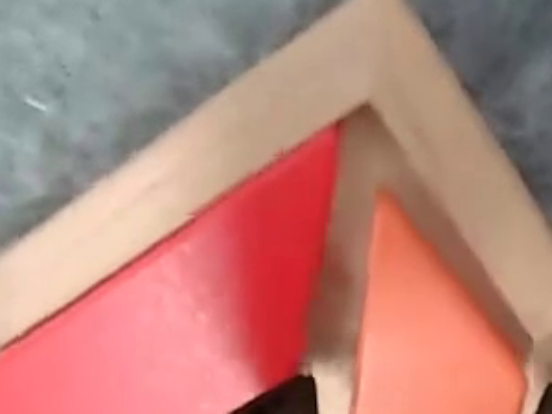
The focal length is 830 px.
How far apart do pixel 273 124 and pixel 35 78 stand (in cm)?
3.5

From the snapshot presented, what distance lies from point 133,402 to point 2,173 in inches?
1.48

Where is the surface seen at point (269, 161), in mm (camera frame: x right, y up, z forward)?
(-1, 6, 109)

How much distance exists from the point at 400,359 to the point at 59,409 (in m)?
0.052

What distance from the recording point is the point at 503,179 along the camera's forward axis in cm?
10.5

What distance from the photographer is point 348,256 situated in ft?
0.391

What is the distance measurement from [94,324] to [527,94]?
0.068 metres

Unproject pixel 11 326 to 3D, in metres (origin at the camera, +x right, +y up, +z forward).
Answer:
(-0.037, -0.017, 0.124)

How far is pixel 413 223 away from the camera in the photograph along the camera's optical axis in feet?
0.361

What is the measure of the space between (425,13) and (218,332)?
52 millimetres

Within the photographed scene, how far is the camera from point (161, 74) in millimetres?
116

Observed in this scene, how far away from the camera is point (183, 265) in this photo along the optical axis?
4.55 inches

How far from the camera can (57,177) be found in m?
0.124

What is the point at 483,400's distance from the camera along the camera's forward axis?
115mm

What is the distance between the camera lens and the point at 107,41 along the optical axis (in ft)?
0.381

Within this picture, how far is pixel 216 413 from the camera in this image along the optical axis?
0.407 ft

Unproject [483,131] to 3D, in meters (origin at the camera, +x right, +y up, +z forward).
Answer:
(0.026, 0.010, 0.104)

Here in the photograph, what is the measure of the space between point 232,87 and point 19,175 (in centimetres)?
3.7
